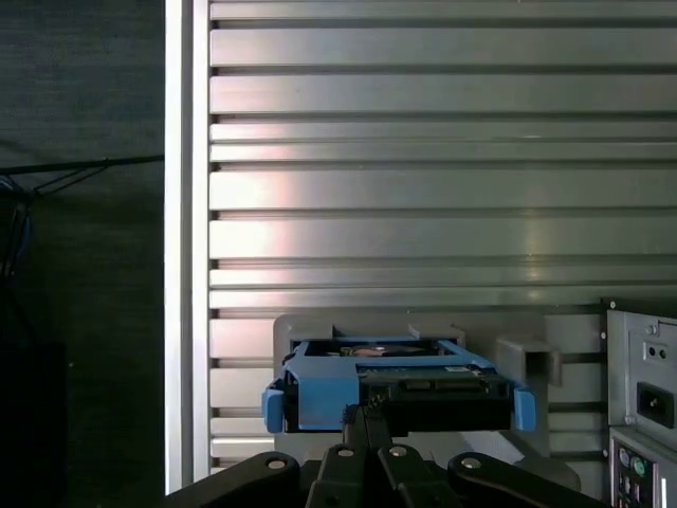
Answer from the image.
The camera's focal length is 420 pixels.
the disk at [397, 386] z distance from camera - 18.4 centimetres.
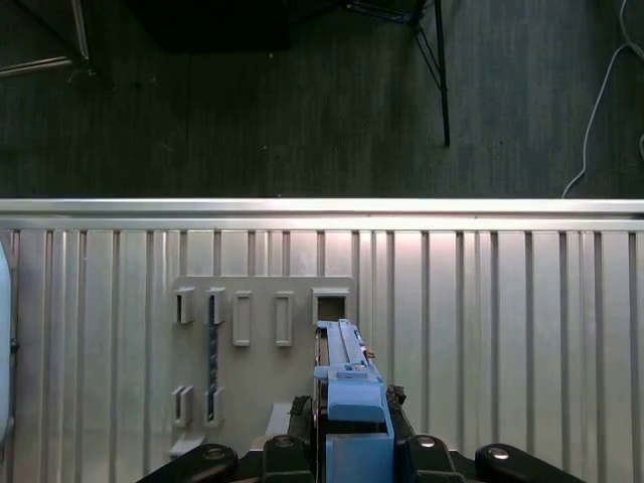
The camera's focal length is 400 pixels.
the black stand leg at [441, 71] z distance from camera - 111.6 centimetres.
